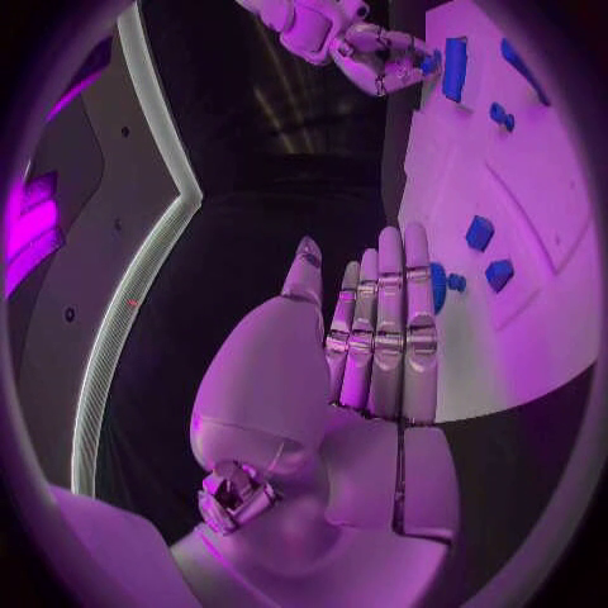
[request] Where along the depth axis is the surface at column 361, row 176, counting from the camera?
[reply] The distance from the camera to the surface at column 361, row 176 is 1.003 metres.
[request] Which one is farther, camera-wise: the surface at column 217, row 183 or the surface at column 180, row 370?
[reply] Comparing how far the surface at column 217, row 183 and the surface at column 180, row 370 are from the camera, the farther is the surface at column 217, row 183.
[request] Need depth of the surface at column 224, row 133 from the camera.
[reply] The surface at column 224, row 133 sits 1.103 metres from the camera.
